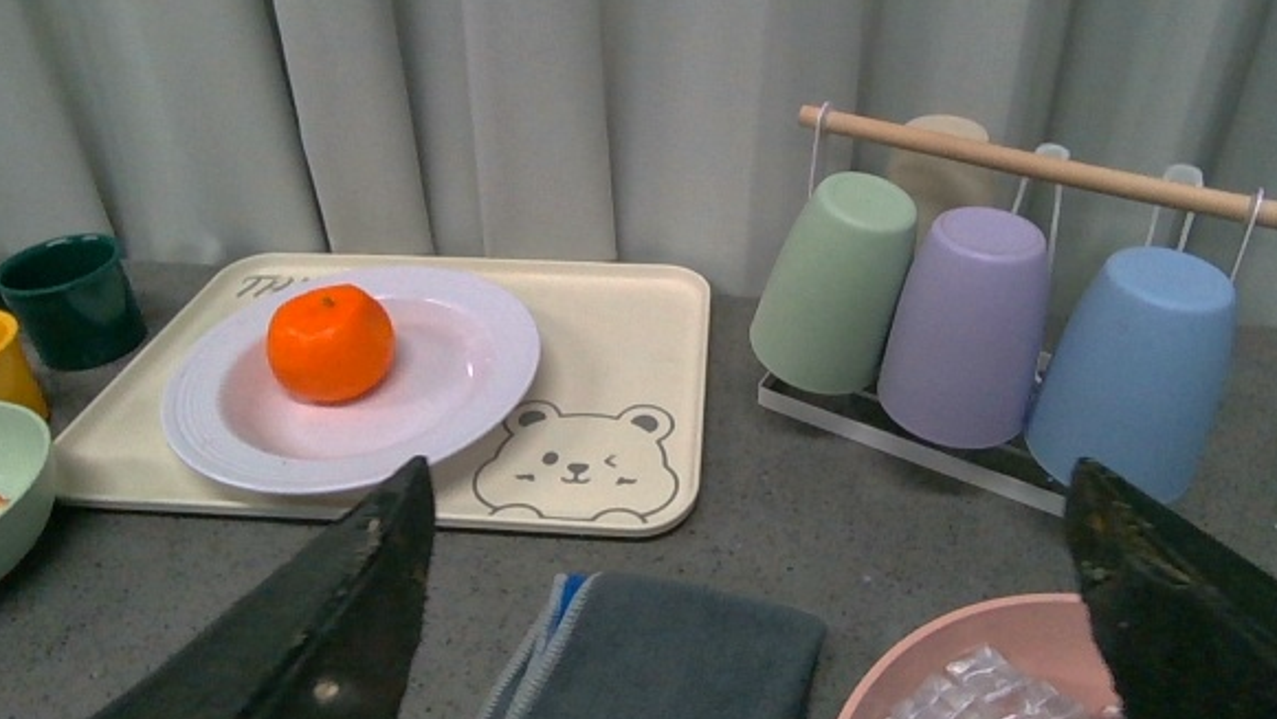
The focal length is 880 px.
1. Set the gripper width for the orange at <330, 344>: how wide is it?
Looks like 73 millimetres.
2. Any idea how far the orange at <330, 344> is from the plate at <467, 337>?
Around 97 millimetres, point to point.
